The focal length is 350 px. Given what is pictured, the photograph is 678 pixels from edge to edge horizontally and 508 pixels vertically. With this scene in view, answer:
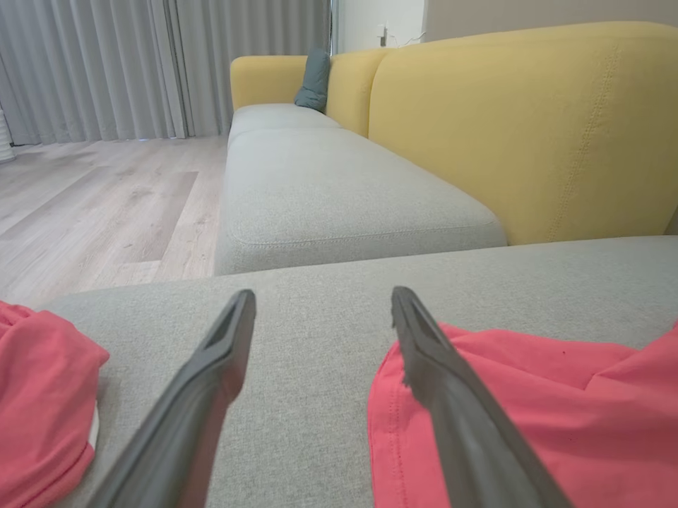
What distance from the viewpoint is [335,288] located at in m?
0.385

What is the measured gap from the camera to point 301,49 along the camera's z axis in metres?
3.337

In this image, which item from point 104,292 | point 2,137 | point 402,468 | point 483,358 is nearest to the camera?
point 402,468

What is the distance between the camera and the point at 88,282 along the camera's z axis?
1.045m

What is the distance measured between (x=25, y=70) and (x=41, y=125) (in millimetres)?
469

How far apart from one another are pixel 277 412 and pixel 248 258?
0.376m

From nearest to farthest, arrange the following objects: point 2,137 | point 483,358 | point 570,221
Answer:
point 483,358 → point 570,221 → point 2,137

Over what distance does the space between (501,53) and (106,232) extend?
149.9 cm

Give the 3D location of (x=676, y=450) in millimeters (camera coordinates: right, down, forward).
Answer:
(194, 113, 191)

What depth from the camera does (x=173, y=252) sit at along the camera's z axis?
4.095 ft

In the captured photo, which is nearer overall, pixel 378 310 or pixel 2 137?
pixel 378 310

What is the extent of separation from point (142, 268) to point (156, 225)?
1.281 ft

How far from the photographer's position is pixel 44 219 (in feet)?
4.879

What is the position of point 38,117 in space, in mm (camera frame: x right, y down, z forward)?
(-2796, -1282, 3027)

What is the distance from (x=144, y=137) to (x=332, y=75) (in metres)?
2.216

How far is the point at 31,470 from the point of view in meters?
0.162

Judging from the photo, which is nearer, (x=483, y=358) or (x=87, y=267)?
(x=483, y=358)

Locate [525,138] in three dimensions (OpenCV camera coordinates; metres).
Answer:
(0.363, -0.225, 0.693)

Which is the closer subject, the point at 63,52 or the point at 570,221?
the point at 570,221

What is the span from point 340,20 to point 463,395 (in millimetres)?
3597

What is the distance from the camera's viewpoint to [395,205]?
2.239ft

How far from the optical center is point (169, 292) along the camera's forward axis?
38.2cm

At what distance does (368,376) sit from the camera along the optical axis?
0.265m
